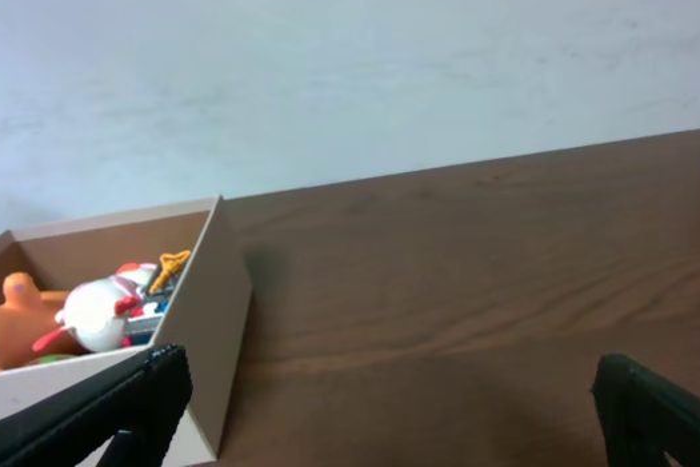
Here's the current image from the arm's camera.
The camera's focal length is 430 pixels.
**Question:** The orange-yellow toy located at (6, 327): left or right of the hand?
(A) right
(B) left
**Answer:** B

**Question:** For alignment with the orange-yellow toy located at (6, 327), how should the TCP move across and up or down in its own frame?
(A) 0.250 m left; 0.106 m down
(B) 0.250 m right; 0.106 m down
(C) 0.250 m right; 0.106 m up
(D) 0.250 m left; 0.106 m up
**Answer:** A

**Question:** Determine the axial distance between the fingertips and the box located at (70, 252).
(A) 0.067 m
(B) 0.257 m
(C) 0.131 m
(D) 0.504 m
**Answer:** B

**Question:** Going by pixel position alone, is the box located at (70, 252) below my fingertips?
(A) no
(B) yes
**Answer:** A

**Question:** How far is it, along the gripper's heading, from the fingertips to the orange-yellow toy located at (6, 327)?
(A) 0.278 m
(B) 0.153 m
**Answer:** B

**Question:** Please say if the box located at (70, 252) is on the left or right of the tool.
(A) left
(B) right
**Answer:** A

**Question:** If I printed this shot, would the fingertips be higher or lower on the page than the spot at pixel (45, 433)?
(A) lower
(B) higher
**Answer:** B

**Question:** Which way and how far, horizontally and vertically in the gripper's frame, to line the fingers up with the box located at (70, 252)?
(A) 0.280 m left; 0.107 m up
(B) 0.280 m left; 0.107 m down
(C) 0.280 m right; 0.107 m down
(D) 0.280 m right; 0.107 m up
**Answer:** B

